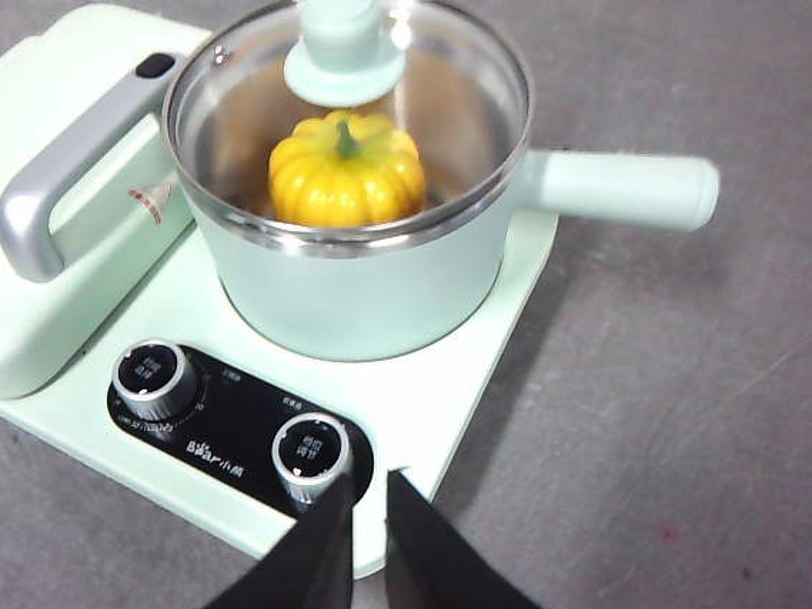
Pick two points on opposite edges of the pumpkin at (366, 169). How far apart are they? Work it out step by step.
True size ≈ 7.7 cm
Edges: (269, 169), (423, 169)
Apparent size = 423 − 269 = 154 px
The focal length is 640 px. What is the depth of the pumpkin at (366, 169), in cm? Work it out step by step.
Distance from the camera = focal length × true size / apparent size = 640 × 7.7 / 154 = 32.0 cm
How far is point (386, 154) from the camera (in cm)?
31.6
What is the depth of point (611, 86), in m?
0.493
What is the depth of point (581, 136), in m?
0.466
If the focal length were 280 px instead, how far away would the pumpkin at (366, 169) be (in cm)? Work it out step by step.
Distance from the camera = focal length × true size / apparent size = 280 × 7.7 / 154 = 14.0 cm
